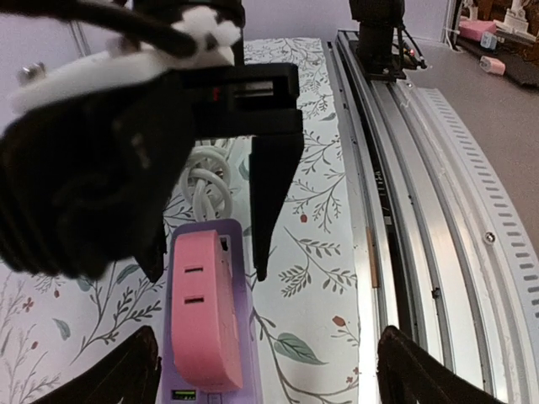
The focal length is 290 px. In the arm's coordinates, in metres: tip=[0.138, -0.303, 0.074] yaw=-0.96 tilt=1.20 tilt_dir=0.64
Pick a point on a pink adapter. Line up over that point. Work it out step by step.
Pink adapter: pixel (205, 323)
Spot straight below the gripper: (276, 376)
Offset right in the picture ≈ -0.019 m
Offset up in the picture ≈ 0.004 m
Picture right, in the arm's axes = (cos(yaw), sin(yaw)) = (cos(-0.96), sin(-0.96)) = (0.574, -0.819)
Picture up, in the arm's axes = (-sin(yaw), cos(yaw)) = (0.819, 0.574)
Move = offset right * picture right + offset up * picture up = -0.019 * (0.574, -0.819) + 0.004 * (0.819, 0.574) = (-0.008, 0.018) m
Target = tip + move = (0.138, -0.303) + (-0.008, 0.018) = (0.130, -0.285) m
Distance to move = sqrt((-0.008)^2 + 0.018^2) = 0.01970 m
Lined up before moving (within 0.02 m)? 0.01970 < 0.02, so yes
